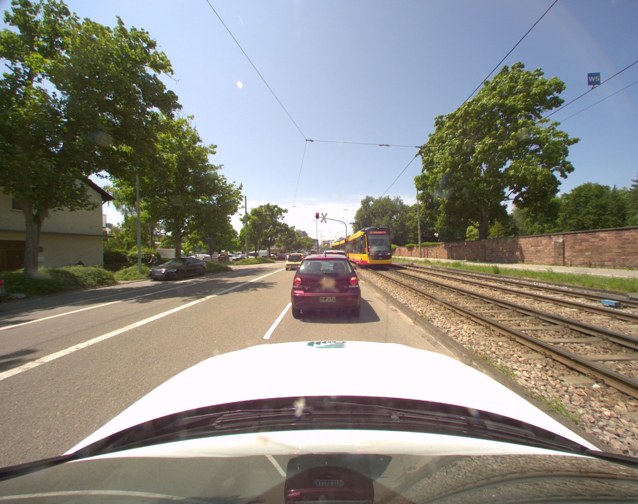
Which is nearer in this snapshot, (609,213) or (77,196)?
(77,196)

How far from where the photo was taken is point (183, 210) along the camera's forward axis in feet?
59.1

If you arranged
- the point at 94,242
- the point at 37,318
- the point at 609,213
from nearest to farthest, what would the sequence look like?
1. the point at 37,318
2. the point at 94,242
3. the point at 609,213

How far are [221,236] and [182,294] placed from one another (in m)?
36.0

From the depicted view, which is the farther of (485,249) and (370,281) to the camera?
(485,249)

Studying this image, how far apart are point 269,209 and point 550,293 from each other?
4692 centimetres

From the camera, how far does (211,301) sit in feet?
25.0

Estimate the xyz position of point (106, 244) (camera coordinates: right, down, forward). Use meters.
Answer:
(-22.72, -0.68, 24.96)

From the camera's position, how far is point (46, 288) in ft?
33.2

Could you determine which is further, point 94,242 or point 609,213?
point 609,213

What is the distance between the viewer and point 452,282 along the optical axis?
11.2 meters

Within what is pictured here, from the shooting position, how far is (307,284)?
5294mm

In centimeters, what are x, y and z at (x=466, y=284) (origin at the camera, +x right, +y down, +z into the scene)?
(612, 145, 1022)

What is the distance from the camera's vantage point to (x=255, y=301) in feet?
24.3

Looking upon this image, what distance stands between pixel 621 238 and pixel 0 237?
34.6 metres

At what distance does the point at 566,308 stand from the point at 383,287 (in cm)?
547

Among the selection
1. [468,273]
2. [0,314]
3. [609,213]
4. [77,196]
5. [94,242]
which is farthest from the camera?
[609,213]

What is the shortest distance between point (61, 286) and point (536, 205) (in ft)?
107

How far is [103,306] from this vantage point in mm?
7533

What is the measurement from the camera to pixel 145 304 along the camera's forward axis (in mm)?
7484

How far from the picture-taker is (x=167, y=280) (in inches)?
609

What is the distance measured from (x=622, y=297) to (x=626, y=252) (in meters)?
7.80

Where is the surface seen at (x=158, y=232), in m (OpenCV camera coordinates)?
(-18.06, -1.92, 26.21)
